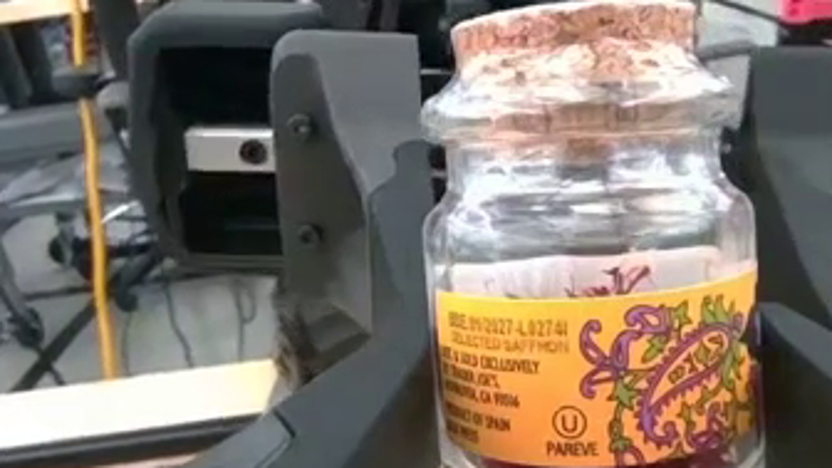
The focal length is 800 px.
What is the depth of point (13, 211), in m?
2.392
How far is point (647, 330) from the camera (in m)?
0.081
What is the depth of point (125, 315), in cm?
260.4
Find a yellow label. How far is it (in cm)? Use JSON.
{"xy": [605, 380], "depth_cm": 8.1}
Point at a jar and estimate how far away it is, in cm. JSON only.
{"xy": [588, 224], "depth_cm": 8.2}
